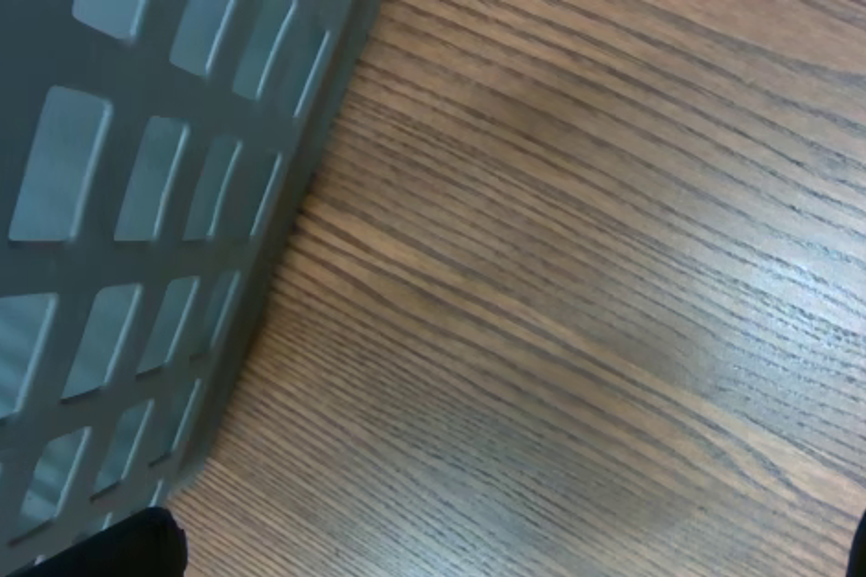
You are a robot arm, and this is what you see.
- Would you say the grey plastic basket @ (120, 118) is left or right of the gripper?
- Left.
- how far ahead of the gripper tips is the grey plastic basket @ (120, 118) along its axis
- About 43mm.
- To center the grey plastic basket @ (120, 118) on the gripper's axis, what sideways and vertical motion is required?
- Left 69mm and up 60mm.
